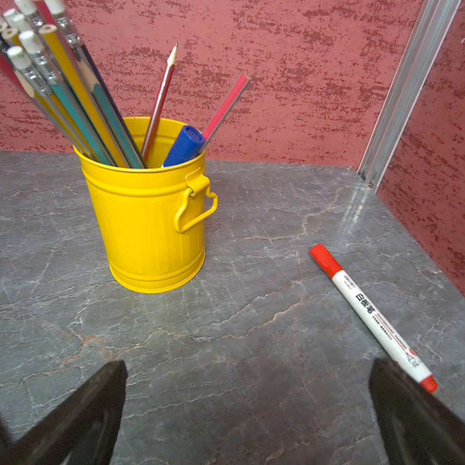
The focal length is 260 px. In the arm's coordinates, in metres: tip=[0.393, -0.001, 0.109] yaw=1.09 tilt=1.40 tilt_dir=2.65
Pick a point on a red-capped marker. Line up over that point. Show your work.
Red-capped marker: at (370, 314)
Going straight down, the gripper lands at: (233, 464)
Error right in the image ≈ 0.114 m
Error up in the image ≈ 0.095 m
Image right, in the arm's axes = (cos(yaw), sin(yaw)) = (cos(1.09), sin(1.09)) = (0.462, 0.887)
Image up, in the arm's axes = (-sin(yaw), cos(yaw)) = (-0.887, 0.462)
Move = error right * image right + error up * image up = 0.114 * (0.462, 0.887) + 0.095 * (-0.887, 0.462) = (-0.032, 0.145) m
Target = tip + move = (0.393, -0.001) + (-0.032, 0.145) = (0.361, 0.144) m
Length of the move = sqrt((-0.032)^2 + 0.145^2) = 0.148 m
Lined up already (within 0.02 m)? 0.148 >= 0.02, so no
